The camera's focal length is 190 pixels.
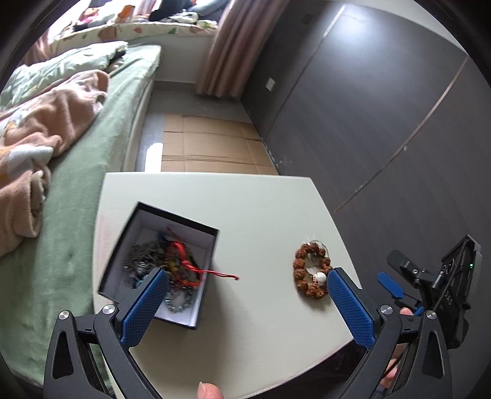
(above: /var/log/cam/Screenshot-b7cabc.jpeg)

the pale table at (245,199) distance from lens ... 33.3cm
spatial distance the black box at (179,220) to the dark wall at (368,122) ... 75.5cm
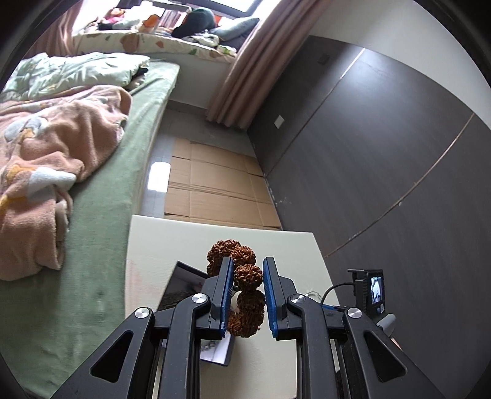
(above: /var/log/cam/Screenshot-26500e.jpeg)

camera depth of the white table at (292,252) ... 42.3cm
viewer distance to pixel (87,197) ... 25.5cm
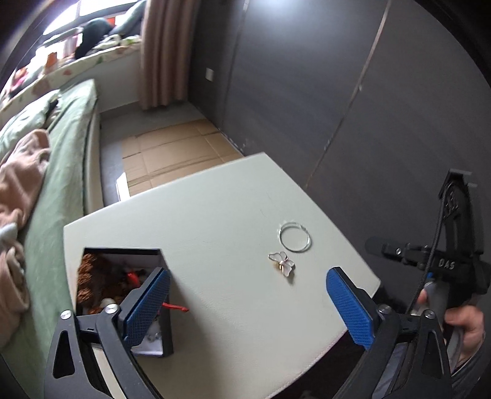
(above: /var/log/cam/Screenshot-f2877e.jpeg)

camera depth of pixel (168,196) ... 29.6cm
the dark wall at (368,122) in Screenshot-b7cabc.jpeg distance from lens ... 56.7cm
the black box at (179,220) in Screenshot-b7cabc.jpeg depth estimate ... 20.8cm
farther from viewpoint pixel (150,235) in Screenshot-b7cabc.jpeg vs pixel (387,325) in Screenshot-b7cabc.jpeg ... Pixel (150,235) in Screenshot-b7cabc.jpeg
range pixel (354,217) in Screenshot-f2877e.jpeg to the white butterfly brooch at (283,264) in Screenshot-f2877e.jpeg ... 51.8cm
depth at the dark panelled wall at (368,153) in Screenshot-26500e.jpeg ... 67.7cm
